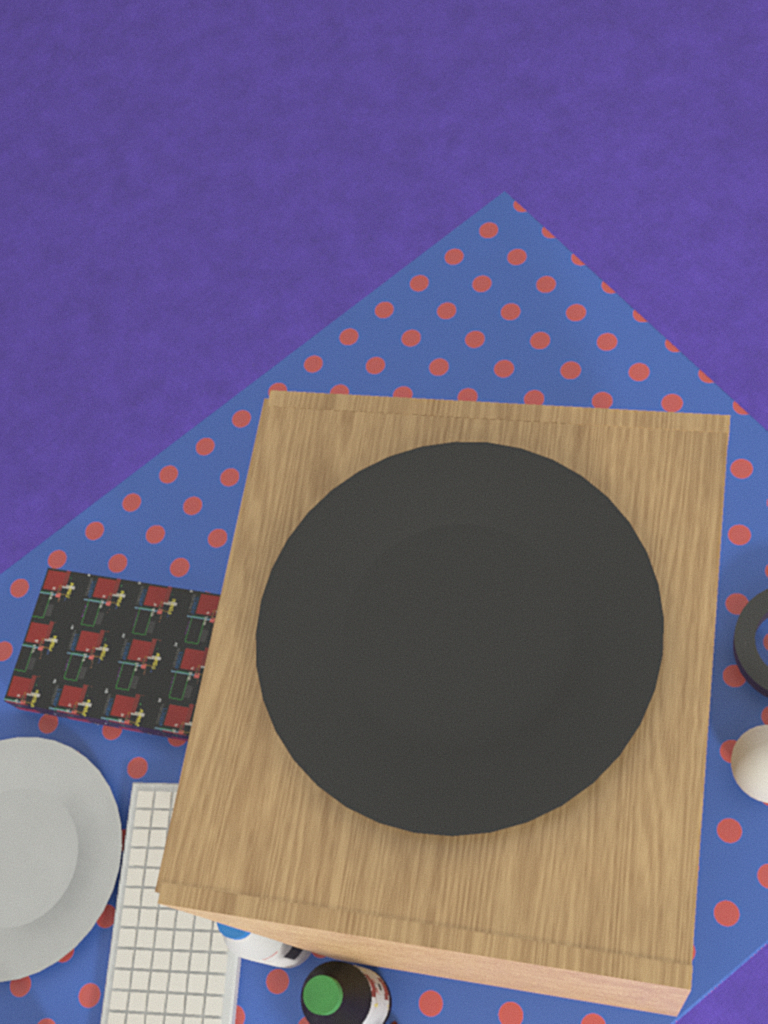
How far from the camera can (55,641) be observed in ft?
4.39

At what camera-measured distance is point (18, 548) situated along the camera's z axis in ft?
8.07

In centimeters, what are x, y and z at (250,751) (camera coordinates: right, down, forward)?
(-8.4, 15.0, 78.7)

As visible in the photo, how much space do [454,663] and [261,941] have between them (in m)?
0.43

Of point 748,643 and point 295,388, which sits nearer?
point 748,643

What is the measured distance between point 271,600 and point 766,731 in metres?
0.55

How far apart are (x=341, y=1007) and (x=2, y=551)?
1627 millimetres

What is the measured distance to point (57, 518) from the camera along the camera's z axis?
2469mm

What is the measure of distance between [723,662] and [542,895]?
56.6 centimetres

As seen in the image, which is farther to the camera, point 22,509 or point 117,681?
point 22,509

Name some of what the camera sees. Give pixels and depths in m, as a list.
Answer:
- bottle (345, 995): 1.045 m
- book (115, 653): 1.318 m

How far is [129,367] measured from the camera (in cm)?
257.9

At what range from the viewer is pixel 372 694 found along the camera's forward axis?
2.565ft

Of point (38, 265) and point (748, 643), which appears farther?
point (38, 265)

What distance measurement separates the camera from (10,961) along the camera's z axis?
4.046 feet

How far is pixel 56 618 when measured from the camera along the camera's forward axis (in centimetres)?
134.8

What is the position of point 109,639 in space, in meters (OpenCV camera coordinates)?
(-0.290, 0.135, 1.326)

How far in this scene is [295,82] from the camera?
2.80 metres
